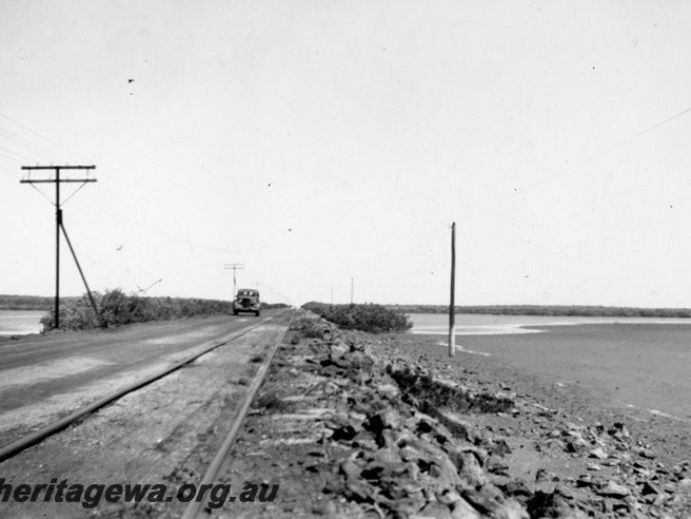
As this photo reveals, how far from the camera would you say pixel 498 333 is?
138 ft

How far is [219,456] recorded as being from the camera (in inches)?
203

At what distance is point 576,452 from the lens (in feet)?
28.4

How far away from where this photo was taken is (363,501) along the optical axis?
426 cm

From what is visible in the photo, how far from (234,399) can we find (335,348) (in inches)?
339

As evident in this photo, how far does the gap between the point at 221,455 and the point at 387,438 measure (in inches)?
74.9

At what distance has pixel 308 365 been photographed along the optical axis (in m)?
13.2

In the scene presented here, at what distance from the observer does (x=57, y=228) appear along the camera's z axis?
28499mm

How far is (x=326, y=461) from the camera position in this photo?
534 cm

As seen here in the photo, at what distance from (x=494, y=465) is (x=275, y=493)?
154 inches

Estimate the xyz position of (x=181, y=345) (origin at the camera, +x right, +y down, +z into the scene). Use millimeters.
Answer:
(-6122, 3233, 18499)

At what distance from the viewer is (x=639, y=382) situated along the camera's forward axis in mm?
17438

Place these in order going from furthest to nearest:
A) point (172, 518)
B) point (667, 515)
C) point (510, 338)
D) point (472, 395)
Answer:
1. point (510, 338)
2. point (472, 395)
3. point (667, 515)
4. point (172, 518)

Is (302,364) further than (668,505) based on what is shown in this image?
Yes

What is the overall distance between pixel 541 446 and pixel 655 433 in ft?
12.2

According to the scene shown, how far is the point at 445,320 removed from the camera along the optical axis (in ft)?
253

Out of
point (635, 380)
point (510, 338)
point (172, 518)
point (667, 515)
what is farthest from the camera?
point (510, 338)

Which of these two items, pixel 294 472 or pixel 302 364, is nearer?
pixel 294 472

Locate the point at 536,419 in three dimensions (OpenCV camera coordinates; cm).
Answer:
(425, 356, 1089)

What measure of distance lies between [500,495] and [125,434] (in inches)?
177

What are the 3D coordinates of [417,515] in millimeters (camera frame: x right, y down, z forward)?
(574, 2034, 3904)

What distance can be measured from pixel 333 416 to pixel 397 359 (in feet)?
46.1

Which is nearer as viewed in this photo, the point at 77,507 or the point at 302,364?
the point at 77,507
